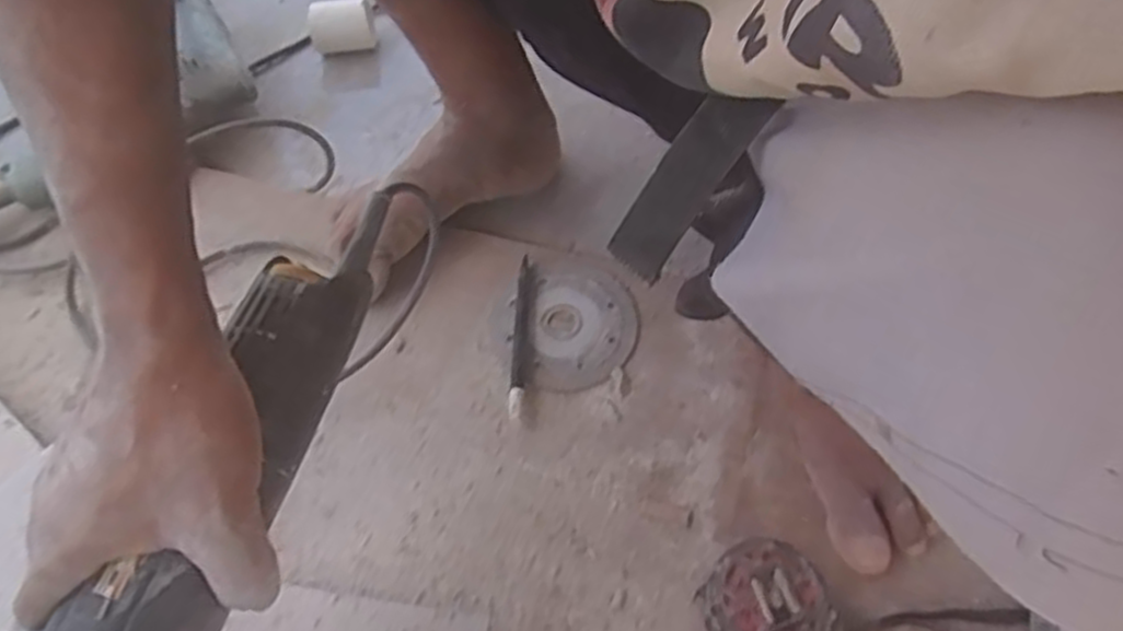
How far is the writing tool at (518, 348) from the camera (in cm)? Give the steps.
Opposite edges: (526, 254), (517, 421)
Physical span across the view: about 11.4 cm
Span in pixels = sqrt((526 - 517)^2 + (421 - 254)^2) = 167 px
Focal length: about 840 px
Distance = focal length * physical span / span in pixels = 840 * 11.4 / 167 = 57.3 cm
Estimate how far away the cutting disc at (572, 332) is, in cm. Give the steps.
Opposite edges: (489, 324), (639, 324)
Physical span across the view: about 10.6 cm
Span in pixels = 639 - 489 = 150 px
Distance = focal length * physical span / span in pixels = 840 * 10.6 / 150 = 59.4 cm
